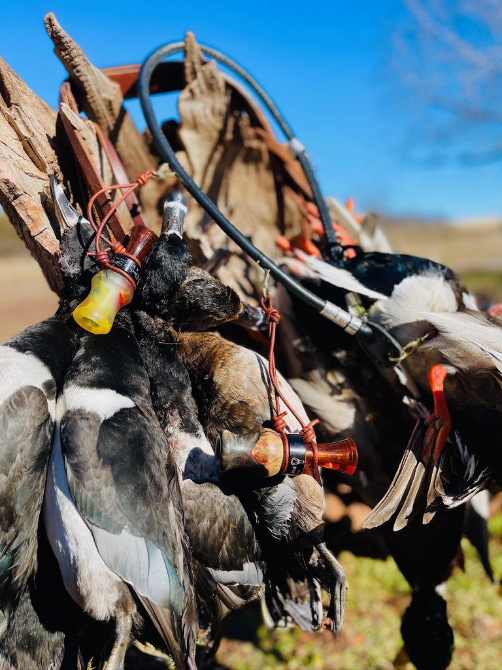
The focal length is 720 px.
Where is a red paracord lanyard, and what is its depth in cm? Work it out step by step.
Position in the image: (279, 395)
Edge pixels: (261, 299), (312, 466)
Span in the image = √((312 − 261)² + (466 − 299)²) = 175 px
True span ≈ 16.5 cm
Distance from the camera = focal length × true span ÷ span in the image = 720 × 16.5 ÷ 175 = 67.9 cm
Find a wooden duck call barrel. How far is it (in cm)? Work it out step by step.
Position in the image: (280, 455)
Edge pixels: (216, 451), (357, 457)
Span in the image = √((357 − 216)² + (457 − 451)²) = 141 px
True span ≈ 12.3 cm
Distance from the camera = focal length × true span ÷ span in the image = 720 × 12.3 ÷ 141 = 62.8 cm
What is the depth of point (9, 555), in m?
0.605
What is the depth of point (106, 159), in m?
0.875
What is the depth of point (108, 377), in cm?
64.0
